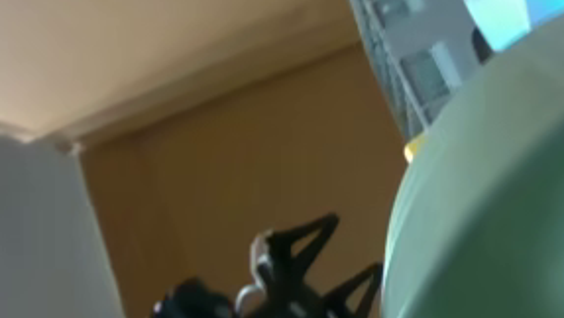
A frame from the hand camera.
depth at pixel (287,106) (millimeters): 1141
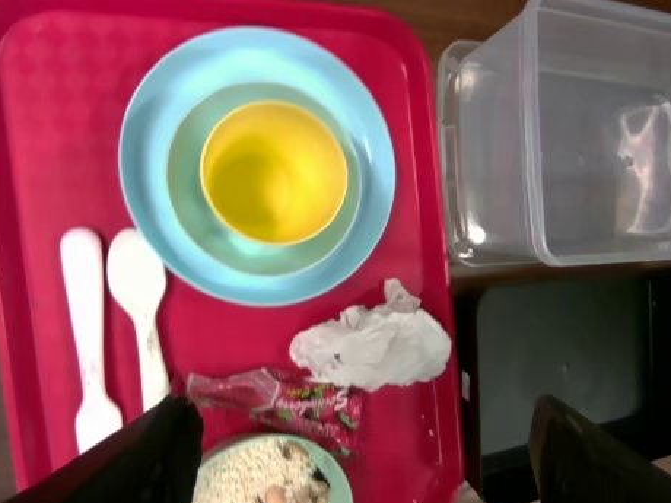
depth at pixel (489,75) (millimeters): 352
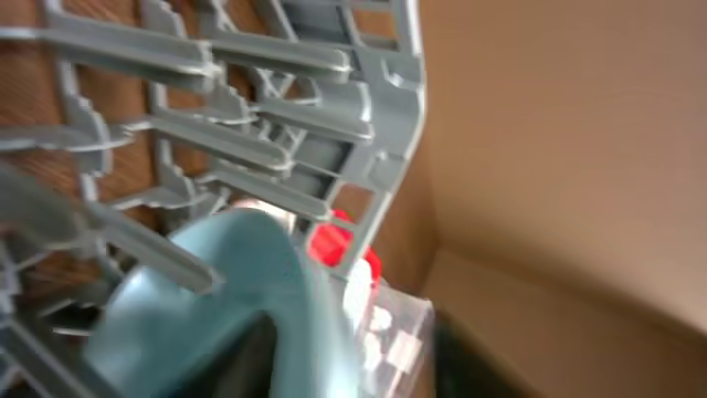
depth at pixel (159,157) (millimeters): 187
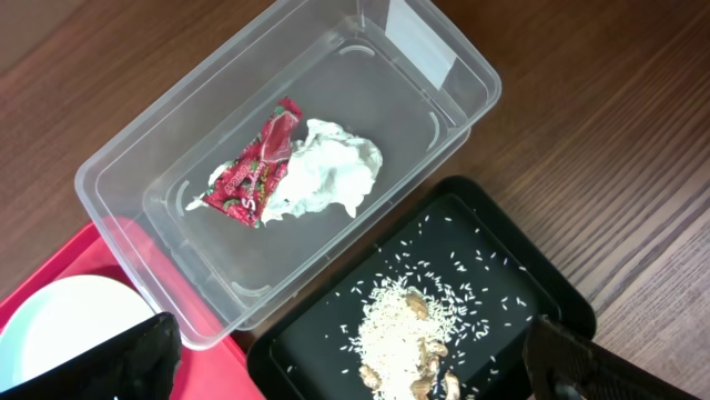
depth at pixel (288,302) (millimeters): 362
